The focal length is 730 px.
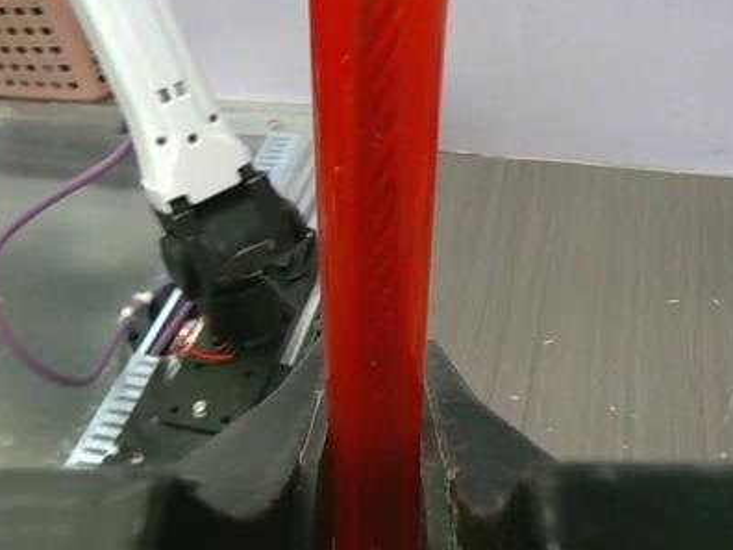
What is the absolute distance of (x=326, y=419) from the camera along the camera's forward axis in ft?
0.324

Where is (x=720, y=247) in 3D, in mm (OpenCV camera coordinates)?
(288, -22, 579)

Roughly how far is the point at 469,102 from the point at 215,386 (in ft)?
1.295

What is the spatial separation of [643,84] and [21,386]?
1.956 ft

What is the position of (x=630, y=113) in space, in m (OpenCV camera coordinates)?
(0.256, -0.156, 0.694)

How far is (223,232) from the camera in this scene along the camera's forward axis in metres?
0.463

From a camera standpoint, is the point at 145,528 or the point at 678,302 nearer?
the point at 145,528

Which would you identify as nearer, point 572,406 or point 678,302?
point 572,406

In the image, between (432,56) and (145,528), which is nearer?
(145,528)

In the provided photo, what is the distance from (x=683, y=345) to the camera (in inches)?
20.33

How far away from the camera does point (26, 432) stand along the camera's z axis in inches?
20.90

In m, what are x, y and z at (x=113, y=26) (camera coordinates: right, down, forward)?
(-0.139, -0.137, 0.402)

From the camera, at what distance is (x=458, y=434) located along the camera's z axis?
0.092 m

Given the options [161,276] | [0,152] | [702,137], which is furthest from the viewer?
[0,152]

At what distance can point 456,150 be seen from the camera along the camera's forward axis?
78.8 cm

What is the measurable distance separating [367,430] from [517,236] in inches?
21.43

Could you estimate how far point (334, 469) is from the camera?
0.317ft

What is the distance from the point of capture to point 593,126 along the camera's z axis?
715 millimetres

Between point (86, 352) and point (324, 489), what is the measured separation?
53.8 centimetres

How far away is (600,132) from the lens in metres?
0.718

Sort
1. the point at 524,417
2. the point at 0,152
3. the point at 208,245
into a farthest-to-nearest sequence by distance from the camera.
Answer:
the point at 0,152 → the point at 524,417 → the point at 208,245

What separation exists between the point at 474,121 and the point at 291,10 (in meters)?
0.217

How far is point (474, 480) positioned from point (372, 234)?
28mm
